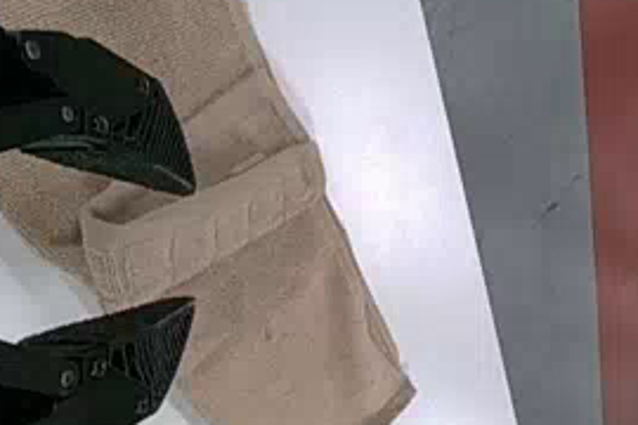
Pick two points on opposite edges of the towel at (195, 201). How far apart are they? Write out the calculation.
Real size ≈ 17.5 cm
Endpoints: (60, 268), (312, 145)
Size in the image = √((312 − 60)² + (268 − 145)²) = 280 px
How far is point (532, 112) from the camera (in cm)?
184.3
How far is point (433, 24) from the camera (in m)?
1.448
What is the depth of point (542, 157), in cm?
195.1
